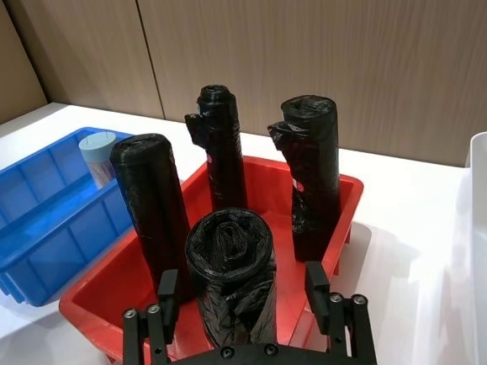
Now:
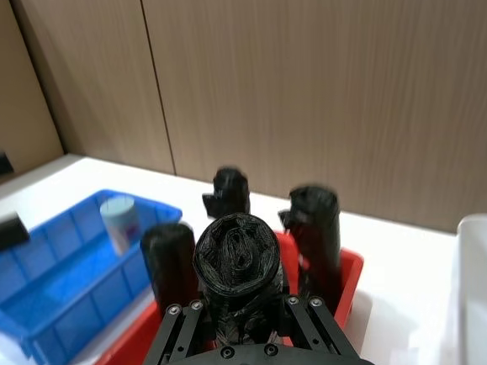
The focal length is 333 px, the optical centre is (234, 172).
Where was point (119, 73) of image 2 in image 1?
[97, 5]
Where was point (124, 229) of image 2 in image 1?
[104, 164]
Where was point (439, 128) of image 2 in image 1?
[451, 44]
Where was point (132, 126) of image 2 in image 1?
[116, 67]
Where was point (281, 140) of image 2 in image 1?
[275, 72]
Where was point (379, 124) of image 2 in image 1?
[383, 45]
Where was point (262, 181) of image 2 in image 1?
[256, 119]
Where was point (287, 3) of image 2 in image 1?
out of view
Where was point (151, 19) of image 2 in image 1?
out of view
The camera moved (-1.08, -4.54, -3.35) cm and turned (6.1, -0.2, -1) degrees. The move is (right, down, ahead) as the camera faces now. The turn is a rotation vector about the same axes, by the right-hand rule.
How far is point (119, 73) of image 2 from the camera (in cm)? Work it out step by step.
Match in image 1: (97, 5)
Lens distortion: small
Corrected for the turn = (97, 5) rotated by (-6.1, 0.2, 1) degrees = (107, 45)
Parallax in y = 45 − 73 = -28 px
Pixels from centre = 45 − 172 = -127 px
Depth = (focal length × move down − pixels from centre × move ahead) ÷ parallax = (333 × (-4.54) − (-127) × (-3.35)) ÷ (-28) = (-1511.82 − 425.45) ÷ (-28) = -1937.27 ÷ (-28) = 69.2 cm
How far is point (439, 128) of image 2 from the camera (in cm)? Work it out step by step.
Match in image 1: (451, 44)
Lens distortion: small
Corrected for the turn = (451, 44) rotated by (-6.1, 0.2, 1) degrees = (447, 87)
Parallax in y = 87 − 128 = -41 px
Pixels from centre = 87 − 172 = -85 px
Depth = (focal length × move down − pixels from centre × move ahead) ÷ parallax = (333 × (-4.54) − (-85) × (-3.35)) ÷ (-41) = (-1511.82 − 284.75) ÷ (-41) = -1796.57 ÷ (-41) = 43.8 cm
